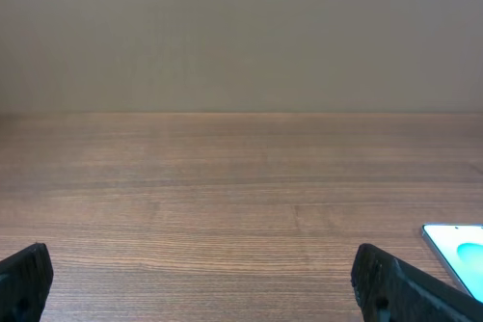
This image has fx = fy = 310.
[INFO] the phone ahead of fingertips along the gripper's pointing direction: 15.5 centimeters
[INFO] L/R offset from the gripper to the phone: 26.0 centimeters to the right
